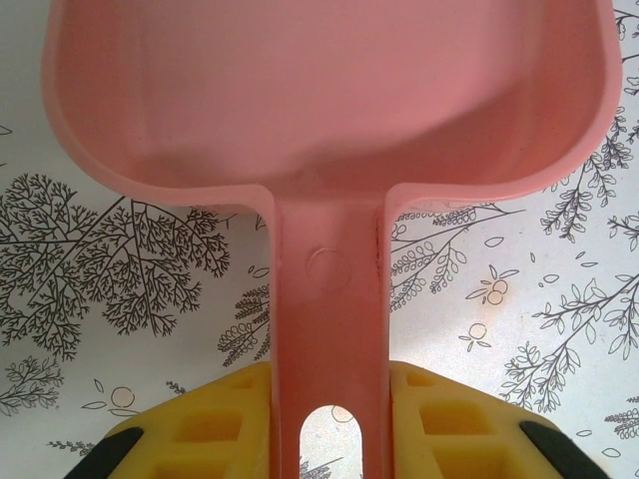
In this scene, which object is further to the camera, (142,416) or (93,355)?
(93,355)

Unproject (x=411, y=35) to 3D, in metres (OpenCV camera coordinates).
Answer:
(0.027, -0.063, 0.119)

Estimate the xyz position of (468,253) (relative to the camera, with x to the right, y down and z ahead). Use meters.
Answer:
(0.049, 0.005, 0.130)

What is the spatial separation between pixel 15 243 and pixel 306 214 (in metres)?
0.103

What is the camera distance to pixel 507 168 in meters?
0.111

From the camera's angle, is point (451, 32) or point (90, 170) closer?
point (90, 170)

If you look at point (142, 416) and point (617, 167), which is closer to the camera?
point (142, 416)

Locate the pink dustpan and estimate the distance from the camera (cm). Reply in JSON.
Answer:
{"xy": [329, 90], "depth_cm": 11.8}

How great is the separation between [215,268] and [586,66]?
11.8 centimetres

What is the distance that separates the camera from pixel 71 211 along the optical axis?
4.91 inches

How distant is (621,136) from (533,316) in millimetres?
68

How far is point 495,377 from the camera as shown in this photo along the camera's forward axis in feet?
0.432

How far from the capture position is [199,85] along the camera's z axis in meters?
0.119

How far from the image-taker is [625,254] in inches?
5.18

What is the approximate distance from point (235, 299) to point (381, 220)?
0.066m

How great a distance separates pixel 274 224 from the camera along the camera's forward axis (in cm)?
8.2

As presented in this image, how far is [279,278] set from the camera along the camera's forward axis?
0.082m

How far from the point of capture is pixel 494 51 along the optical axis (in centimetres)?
11.8
